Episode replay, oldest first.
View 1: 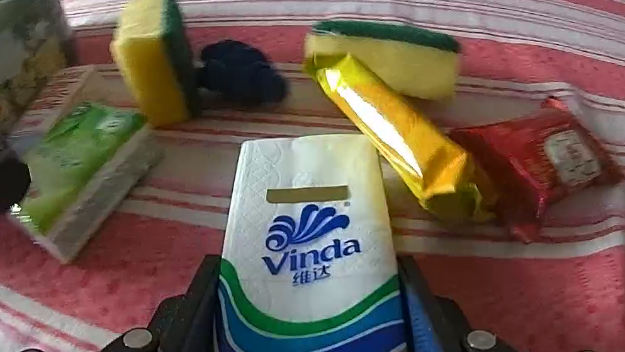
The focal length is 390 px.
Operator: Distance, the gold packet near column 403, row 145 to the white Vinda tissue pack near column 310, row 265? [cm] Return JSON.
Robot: {"result_cm": 5.1}
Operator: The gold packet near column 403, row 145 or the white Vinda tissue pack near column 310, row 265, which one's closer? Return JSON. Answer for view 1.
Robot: {"result": "white Vinda tissue pack"}
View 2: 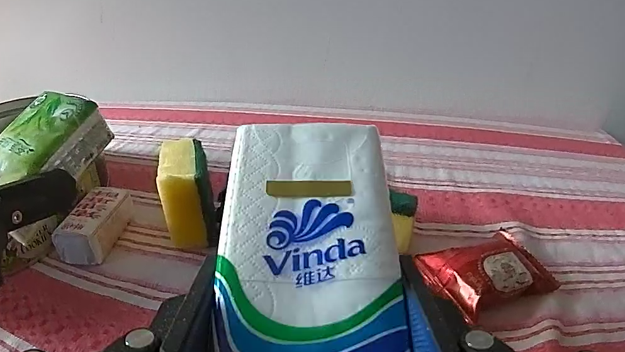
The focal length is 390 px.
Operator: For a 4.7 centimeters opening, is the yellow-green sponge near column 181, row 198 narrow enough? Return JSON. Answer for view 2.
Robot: {"result": true}
